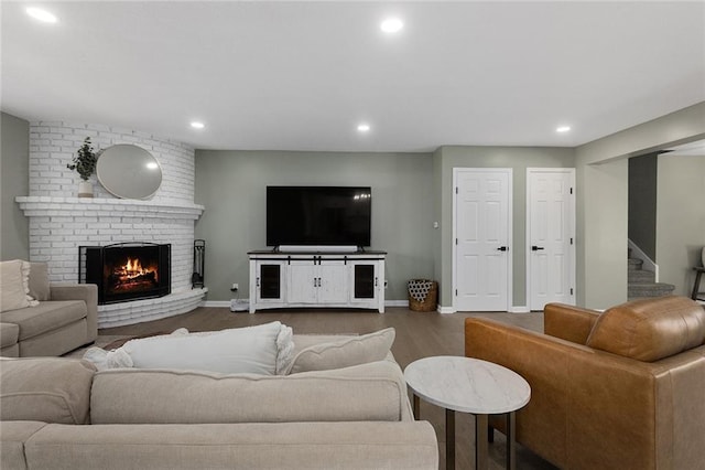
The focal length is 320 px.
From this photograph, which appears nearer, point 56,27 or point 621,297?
point 56,27

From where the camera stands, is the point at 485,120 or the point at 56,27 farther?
the point at 485,120

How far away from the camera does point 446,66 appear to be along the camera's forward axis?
2441 millimetres

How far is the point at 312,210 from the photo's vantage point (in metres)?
4.93

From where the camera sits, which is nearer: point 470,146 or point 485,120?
point 485,120

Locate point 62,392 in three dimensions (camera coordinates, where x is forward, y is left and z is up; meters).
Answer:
(0.84, 0.75, -0.40)

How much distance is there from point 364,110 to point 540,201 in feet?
10.0

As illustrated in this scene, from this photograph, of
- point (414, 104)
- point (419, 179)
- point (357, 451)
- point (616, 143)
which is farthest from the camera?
point (419, 179)

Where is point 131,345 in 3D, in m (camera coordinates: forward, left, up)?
(1.11, 0.76, -0.38)

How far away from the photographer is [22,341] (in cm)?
257

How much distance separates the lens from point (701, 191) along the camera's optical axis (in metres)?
5.43

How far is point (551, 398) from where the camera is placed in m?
1.47

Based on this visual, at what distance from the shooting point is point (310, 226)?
16.2 ft

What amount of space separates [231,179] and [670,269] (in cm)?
738

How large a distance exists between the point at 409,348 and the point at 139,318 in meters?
3.42

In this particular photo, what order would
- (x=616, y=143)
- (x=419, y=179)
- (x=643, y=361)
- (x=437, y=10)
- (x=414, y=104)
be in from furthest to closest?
(x=419, y=179), (x=616, y=143), (x=414, y=104), (x=437, y=10), (x=643, y=361)

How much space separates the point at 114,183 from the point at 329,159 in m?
2.88

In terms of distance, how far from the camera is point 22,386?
2.72 feet

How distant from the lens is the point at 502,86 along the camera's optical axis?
109 inches

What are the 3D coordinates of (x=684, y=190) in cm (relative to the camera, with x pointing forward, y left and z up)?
(543, -555, 75)

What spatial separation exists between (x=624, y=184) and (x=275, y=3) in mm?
5166

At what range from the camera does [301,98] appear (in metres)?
3.05

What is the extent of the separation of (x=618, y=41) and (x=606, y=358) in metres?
2.02
